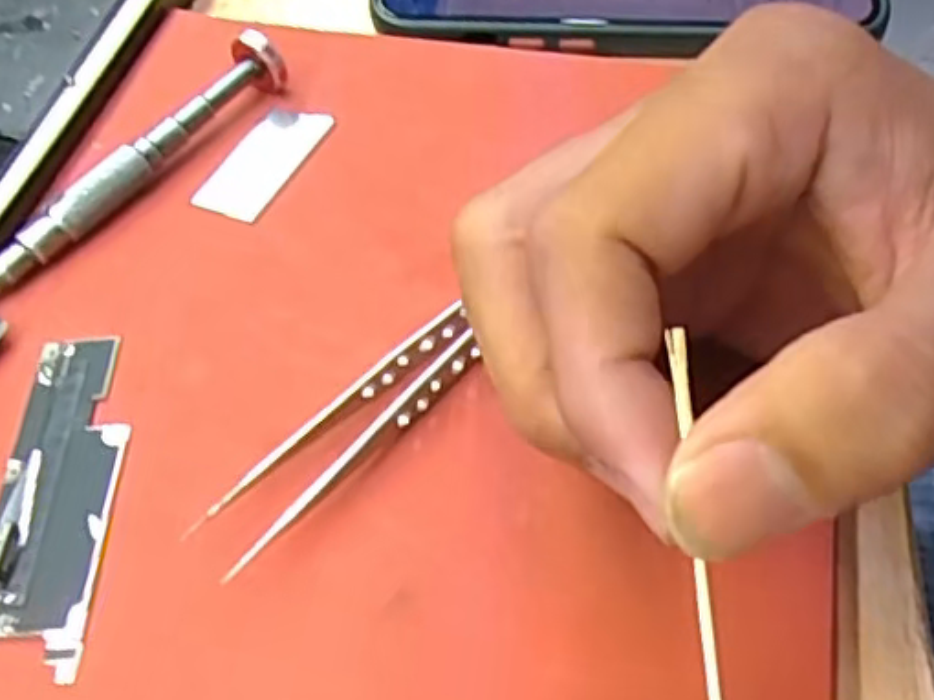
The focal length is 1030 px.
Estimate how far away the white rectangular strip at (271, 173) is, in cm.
26.5
